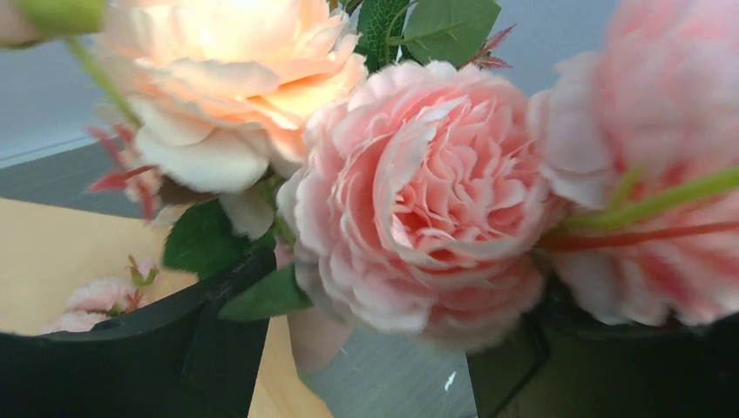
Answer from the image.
### i need the depth for the spot at (368, 113)
[1] 8.0 cm
[2] 5.2 cm
[3] 18.4 cm
[4] 12.1 cm
1

### Report the depth value at the spot at (538, 58).
[1] 34.1 cm
[2] 20.7 cm
[3] 56.1 cm
3

### Please tell me the depth of the spot at (321, 178) as seen from the camera.
[1] 8.1 cm
[2] 11.8 cm
1

### Is the spot at (134, 36) in excess of 12 cm from the lens?
[1] No
[2] Yes
1

### Range to the spot at (371, 214)?
[1] 7.7 cm
[2] 15.8 cm
1

